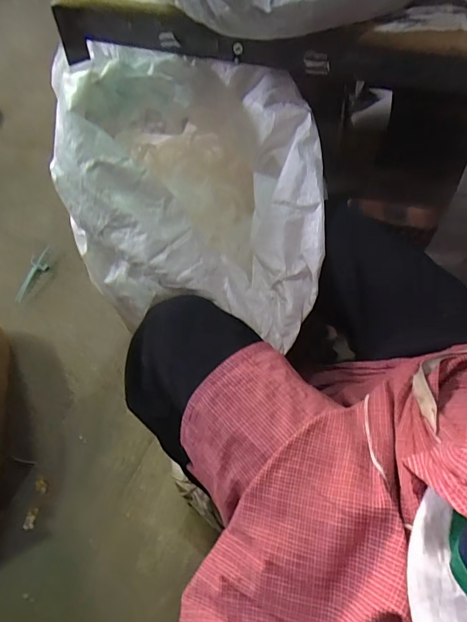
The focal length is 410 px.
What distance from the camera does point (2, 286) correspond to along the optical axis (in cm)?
110.7

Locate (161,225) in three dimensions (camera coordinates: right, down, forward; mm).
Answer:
(-83, -98, 464)

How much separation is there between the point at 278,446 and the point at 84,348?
0.802 m

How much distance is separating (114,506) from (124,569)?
0.337ft

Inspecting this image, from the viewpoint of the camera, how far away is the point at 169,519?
719 mm

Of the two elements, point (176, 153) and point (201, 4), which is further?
point (176, 153)

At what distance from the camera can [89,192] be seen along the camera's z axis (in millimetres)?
440

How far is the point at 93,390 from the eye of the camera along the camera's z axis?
2.789 ft

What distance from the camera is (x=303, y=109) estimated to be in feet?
1.728

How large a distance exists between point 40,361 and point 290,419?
0.844 meters

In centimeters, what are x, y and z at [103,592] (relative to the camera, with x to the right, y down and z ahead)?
(-21.0, 45.5, 65.4)

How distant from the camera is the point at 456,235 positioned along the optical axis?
742 millimetres

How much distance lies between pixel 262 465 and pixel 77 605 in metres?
0.533

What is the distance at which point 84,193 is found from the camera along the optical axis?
17.53 inches

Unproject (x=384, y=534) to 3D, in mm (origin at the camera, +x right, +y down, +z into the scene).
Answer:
(108, 160, 290)

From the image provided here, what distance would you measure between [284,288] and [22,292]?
2.886 feet

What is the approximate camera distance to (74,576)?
66.8cm

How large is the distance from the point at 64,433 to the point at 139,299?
1.428 feet

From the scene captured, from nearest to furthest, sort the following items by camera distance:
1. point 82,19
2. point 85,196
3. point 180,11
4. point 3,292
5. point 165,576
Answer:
point 85,196 < point 180,11 < point 82,19 < point 165,576 < point 3,292

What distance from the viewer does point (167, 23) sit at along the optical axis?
1.755ft

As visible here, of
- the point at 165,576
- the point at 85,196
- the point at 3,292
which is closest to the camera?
the point at 85,196

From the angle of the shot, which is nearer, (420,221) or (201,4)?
(201,4)
